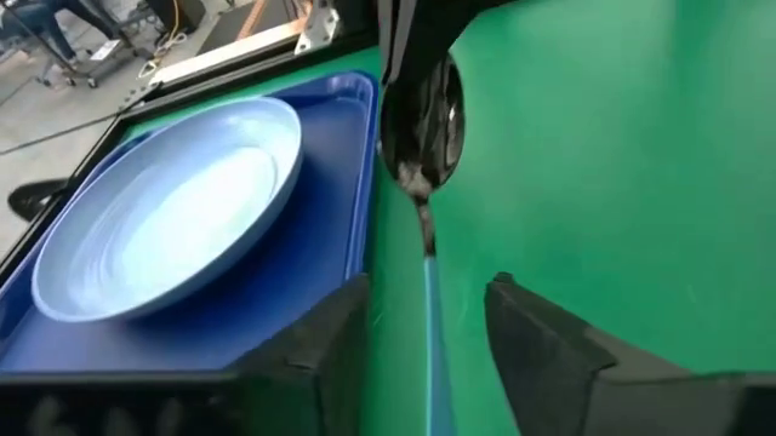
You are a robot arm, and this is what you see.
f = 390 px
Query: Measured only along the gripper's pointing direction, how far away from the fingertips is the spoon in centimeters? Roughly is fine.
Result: 7 centimeters
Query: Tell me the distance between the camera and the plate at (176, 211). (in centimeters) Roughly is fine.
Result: 35 centimeters
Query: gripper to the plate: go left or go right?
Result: left
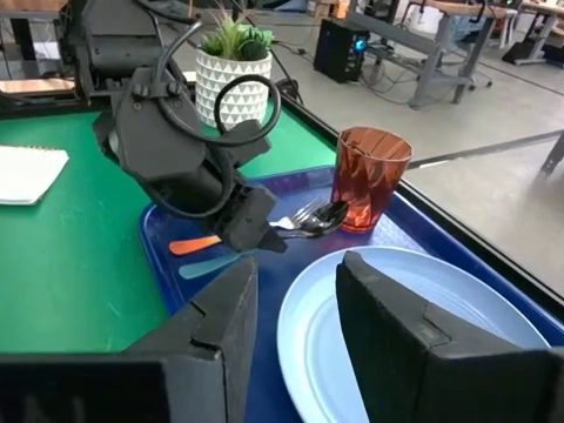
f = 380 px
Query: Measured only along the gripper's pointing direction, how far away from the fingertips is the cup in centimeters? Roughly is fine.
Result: 34 centimeters
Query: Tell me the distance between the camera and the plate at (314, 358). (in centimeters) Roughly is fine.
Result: 34 centimeters
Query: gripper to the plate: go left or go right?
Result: right
